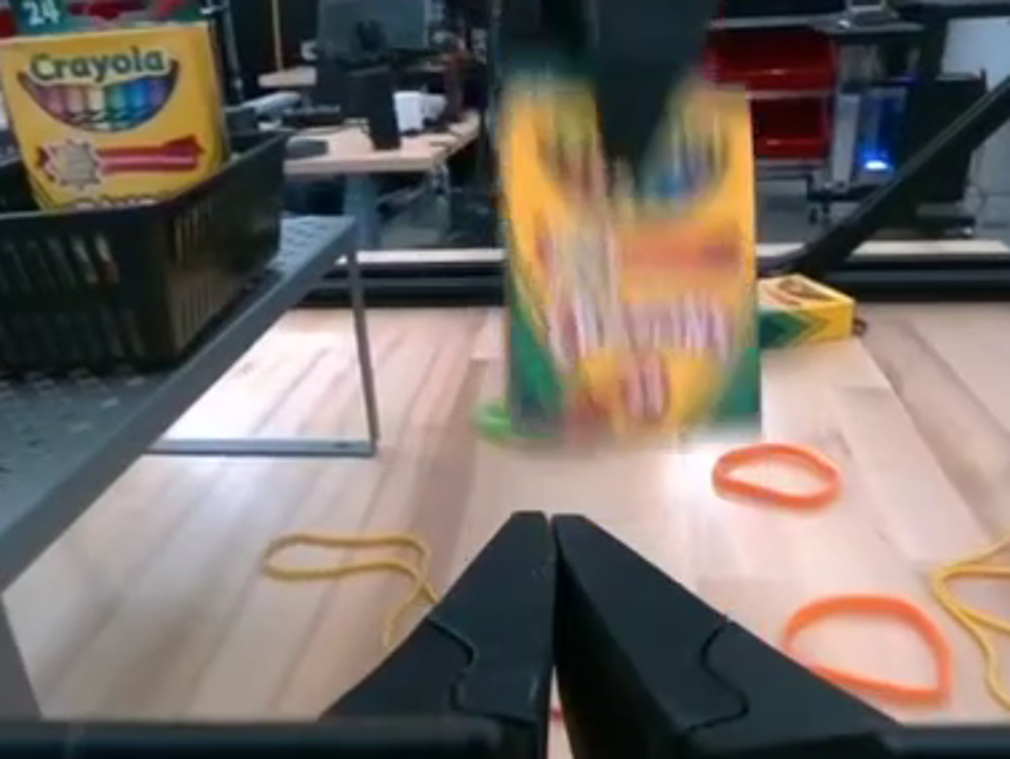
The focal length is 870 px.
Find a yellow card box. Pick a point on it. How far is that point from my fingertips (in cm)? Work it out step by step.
Where the fingertips would meet: at (554, 560), depth ≈ 11.0 cm
Yellow card box: at (113, 102), depth ≈ 31.7 cm
Ahead = object depth - fingertip depth = 31.7 - 11.0 = 20.7 cm
Right of the fingertips ≈ -14.3 cm
Down from the fingertips ≈ -13.2 cm
Straight-line distance = √(ahead² + right² + down²) = √(20.7² + (-14.3)² + (-13.2)²) = 28.4 cm
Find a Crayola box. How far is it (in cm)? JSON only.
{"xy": [631, 255], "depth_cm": 24.1}
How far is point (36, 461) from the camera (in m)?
0.221
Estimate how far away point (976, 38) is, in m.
3.430
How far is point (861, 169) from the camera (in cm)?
360.3
